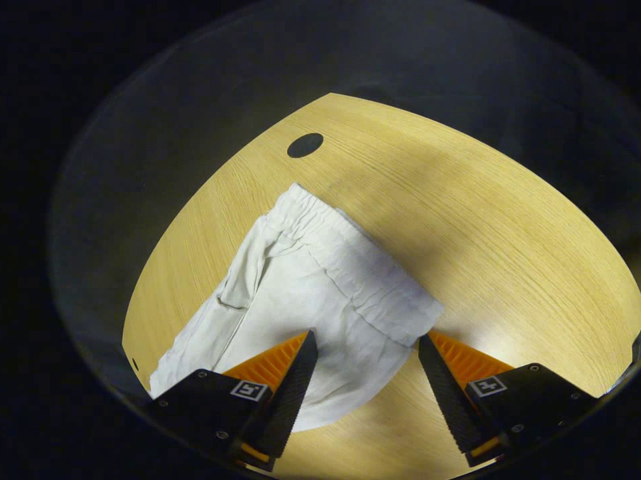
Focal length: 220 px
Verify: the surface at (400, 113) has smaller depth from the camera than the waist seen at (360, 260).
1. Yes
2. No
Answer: 2.
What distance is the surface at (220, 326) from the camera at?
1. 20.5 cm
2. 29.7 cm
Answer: 1.
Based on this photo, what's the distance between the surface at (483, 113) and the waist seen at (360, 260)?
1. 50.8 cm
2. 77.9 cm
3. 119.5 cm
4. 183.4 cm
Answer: 1.
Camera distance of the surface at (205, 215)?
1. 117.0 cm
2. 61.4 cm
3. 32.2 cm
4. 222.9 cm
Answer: 3.
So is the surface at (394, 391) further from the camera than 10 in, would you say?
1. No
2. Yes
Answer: 1.
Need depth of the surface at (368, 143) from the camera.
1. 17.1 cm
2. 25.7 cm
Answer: 2.
